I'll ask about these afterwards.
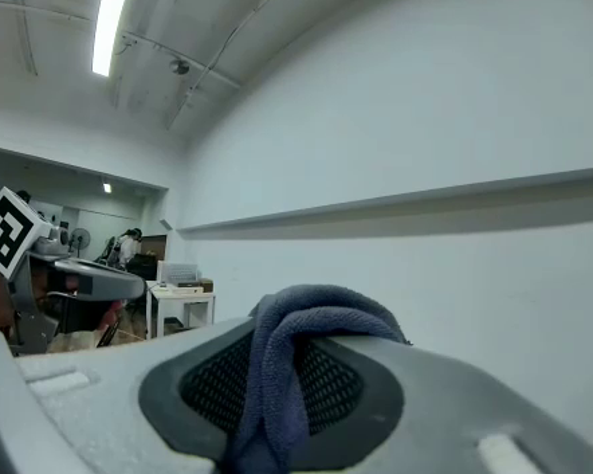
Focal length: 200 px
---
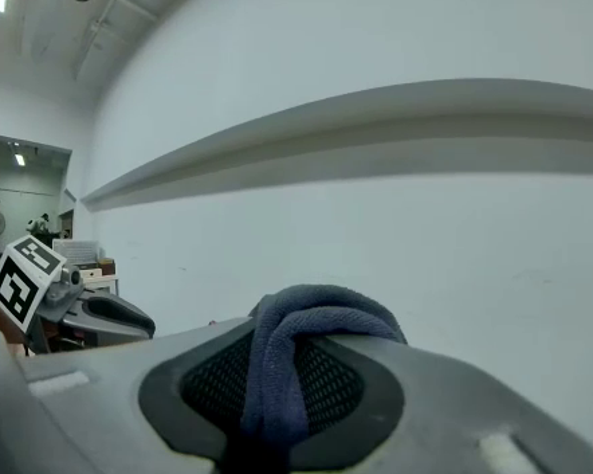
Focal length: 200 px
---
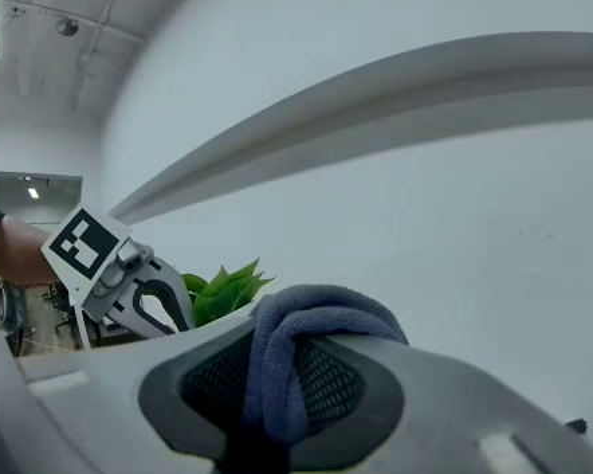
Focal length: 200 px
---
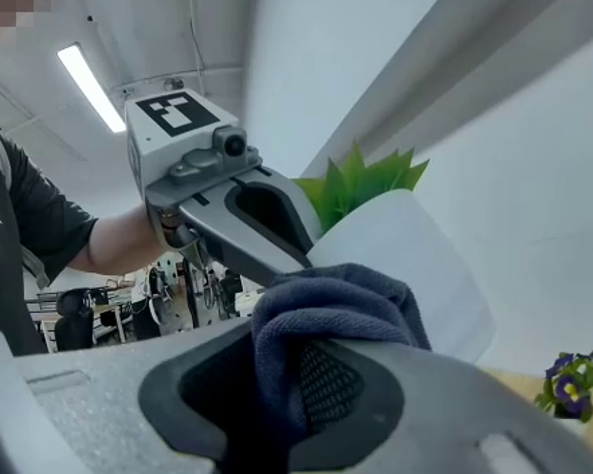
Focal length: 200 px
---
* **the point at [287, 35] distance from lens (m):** 0.65
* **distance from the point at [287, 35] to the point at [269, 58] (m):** 0.32
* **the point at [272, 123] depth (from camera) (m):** 1.10
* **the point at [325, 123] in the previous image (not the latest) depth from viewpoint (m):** 0.56
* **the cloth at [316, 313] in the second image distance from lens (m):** 0.09
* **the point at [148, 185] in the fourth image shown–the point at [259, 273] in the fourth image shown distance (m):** 0.11
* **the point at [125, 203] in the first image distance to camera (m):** 4.46
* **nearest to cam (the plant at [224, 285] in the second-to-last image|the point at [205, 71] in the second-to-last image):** plant at [224, 285] in the second-to-last image
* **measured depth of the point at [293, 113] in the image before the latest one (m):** 0.52
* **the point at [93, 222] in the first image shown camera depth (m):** 3.81
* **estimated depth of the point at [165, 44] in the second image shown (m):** 0.78
